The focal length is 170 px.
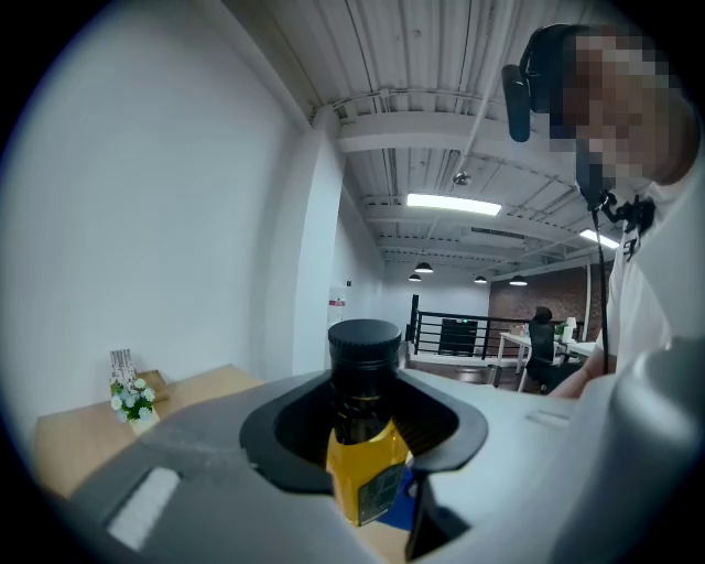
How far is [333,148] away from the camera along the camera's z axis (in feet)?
4.143

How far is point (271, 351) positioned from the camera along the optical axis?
1056 millimetres

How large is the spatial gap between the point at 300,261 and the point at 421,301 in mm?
4604

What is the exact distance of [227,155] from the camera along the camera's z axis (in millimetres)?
623

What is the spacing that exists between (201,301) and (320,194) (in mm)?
1075

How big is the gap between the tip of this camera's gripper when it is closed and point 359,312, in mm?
3398

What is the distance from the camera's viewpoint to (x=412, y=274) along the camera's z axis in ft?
16.127

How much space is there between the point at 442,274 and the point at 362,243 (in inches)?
117.15

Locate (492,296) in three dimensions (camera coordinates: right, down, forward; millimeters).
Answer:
(4657, 434, 4719)

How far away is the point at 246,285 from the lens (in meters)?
0.912

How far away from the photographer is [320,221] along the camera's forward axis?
4.098 ft

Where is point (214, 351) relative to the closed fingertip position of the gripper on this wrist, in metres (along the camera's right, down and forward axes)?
(-0.762, 0.309, 0.584)

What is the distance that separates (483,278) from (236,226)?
6.022 m

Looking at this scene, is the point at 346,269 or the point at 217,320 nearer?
the point at 217,320

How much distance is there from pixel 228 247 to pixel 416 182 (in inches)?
102.56

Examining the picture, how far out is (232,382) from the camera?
0.612 m

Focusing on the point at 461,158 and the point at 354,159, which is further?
the point at 354,159

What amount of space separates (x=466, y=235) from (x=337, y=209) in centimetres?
301.6

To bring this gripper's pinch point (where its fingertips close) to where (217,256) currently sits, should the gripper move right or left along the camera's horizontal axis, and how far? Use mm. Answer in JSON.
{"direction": "left", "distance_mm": 718}

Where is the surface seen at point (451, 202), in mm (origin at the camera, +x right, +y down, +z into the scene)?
(1105, -954, 1666)

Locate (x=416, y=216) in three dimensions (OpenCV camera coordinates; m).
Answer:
(1.151, -1.278, 2.907)

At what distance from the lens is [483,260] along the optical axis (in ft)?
14.635

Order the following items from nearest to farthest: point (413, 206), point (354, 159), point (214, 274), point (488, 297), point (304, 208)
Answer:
1. point (214, 274)
2. point (304, 208)
3. point (354, 159)
4. point (413, 206)
5. point (488, 297)

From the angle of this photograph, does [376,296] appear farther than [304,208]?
Yes

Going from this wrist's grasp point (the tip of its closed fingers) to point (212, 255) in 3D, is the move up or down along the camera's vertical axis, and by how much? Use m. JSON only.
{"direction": "up", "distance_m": 0.200}

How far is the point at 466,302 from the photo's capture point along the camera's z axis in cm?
467.3

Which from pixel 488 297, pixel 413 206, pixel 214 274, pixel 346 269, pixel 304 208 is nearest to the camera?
pixel 214 274
